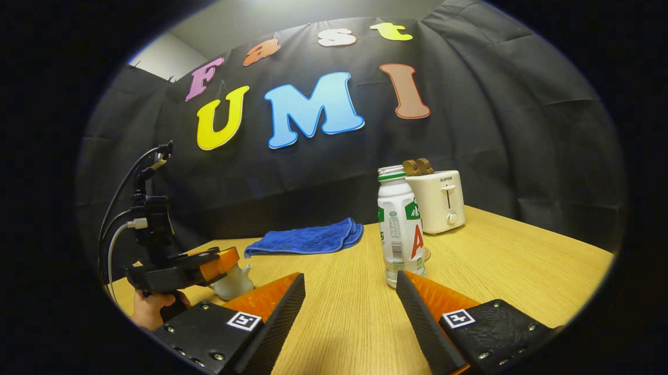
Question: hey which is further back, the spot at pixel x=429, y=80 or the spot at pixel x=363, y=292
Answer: The spot at pixel x=429, y=80.

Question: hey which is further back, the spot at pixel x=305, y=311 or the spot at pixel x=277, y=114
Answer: The spot at pixel x=277, y=114.

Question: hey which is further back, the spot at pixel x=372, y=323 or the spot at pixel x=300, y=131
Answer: The spot at pixel x=300, y=131.

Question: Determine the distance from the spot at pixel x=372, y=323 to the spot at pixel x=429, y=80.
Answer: Approximately 89.5 cm.

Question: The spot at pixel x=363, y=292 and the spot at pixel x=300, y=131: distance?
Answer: Approximately 58.5 cm.

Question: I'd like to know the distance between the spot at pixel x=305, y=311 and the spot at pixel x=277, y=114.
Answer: Approximately 68.7 cm.

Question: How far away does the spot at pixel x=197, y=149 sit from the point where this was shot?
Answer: Approximately 67.1 cm.

